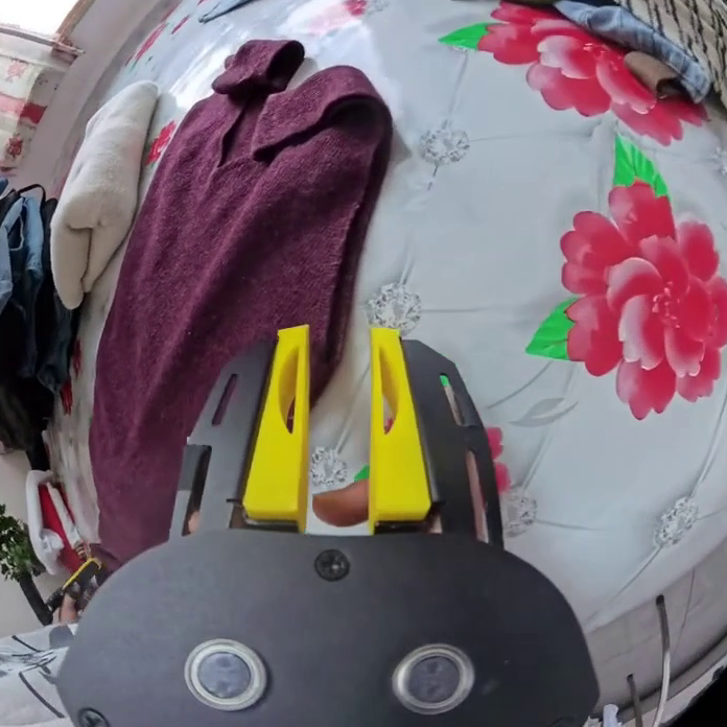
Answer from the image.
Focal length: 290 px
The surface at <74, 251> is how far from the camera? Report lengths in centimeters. about 30.6 centimeters
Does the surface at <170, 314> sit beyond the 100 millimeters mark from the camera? yes
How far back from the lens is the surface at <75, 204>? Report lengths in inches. about 9.5 inches
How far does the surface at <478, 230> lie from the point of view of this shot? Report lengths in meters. about 0.168 meters
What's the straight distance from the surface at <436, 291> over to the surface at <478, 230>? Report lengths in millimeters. about 49 millimeters
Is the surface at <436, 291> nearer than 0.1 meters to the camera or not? no
